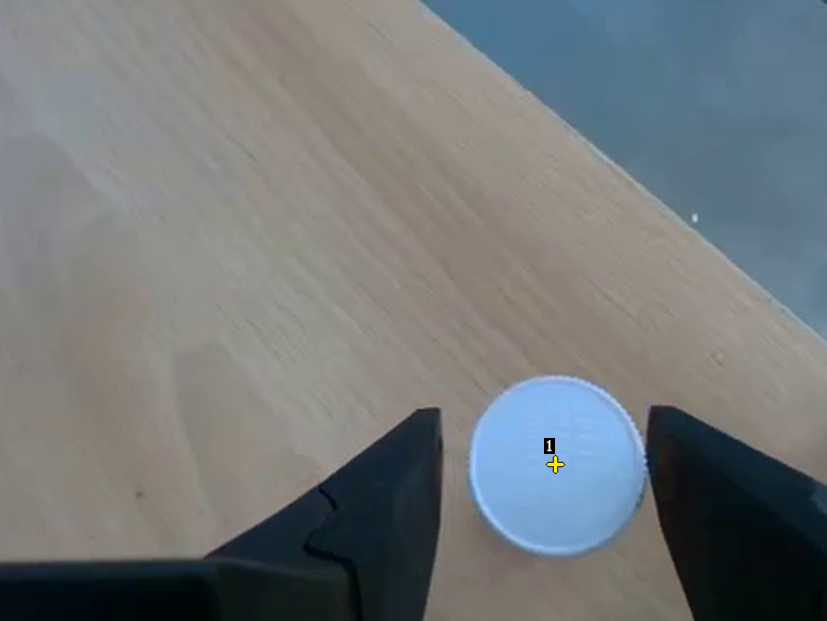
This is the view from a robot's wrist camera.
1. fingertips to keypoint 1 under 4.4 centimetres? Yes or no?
yes
